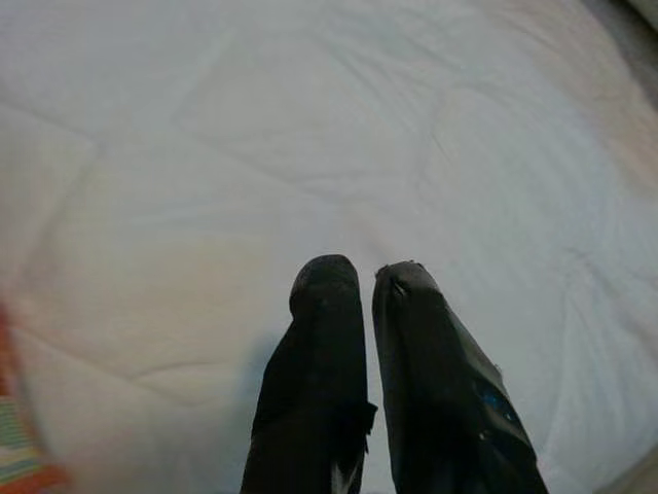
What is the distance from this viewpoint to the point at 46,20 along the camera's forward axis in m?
0.225

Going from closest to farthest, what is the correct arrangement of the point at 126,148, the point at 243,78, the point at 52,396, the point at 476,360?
1. the point at 476,360
2. the point at 52,396
3. the point at 126,148
4. the point at 243,78

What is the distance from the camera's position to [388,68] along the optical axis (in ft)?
0.829

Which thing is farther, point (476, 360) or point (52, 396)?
point (52, 396)

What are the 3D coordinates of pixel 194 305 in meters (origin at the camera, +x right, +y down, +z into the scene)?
(-0.057, 0.024, 0.175)

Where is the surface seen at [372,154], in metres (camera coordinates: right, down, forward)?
(0.022, -0.049, 0.223)

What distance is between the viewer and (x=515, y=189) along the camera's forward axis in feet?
0.754

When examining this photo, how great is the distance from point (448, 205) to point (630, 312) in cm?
11.3

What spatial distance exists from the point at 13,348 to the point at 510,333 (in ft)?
0.684

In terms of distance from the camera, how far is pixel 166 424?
15.5cm

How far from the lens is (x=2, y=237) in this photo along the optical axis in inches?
7.02

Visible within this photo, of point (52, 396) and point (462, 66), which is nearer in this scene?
point (52, 396)

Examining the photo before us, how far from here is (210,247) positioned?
18.6 cm

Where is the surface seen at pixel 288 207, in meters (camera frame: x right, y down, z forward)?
(-0.021, -0.019, 0.201)

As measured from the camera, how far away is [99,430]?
0.150 metres

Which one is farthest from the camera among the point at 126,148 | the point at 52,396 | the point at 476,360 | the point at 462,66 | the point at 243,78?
the point at 462,66

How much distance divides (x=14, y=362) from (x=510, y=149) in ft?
0.849

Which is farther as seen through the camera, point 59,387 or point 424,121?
point 424,121

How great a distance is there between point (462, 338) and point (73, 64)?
242 mm

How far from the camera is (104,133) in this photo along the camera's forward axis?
202 mm

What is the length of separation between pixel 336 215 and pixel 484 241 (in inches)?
3.03

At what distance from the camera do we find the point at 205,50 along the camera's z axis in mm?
234

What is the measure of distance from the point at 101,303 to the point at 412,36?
23.8 centimetres
